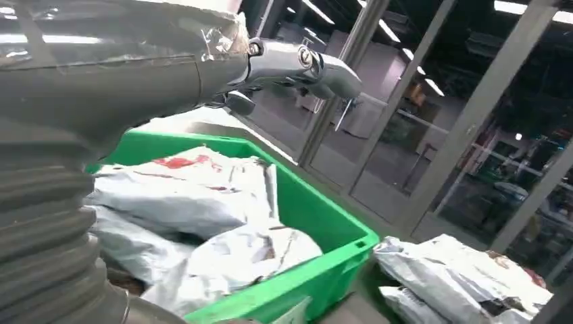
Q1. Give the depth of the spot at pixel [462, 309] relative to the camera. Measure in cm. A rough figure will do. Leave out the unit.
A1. 33

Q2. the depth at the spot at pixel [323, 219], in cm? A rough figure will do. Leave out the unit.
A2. 37

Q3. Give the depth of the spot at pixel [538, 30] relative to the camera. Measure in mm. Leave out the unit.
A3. 1741

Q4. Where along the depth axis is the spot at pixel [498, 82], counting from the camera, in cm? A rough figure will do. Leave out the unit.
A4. 186

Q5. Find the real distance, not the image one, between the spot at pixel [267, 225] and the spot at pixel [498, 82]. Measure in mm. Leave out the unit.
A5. 2207

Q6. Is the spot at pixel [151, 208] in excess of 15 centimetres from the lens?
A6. yes

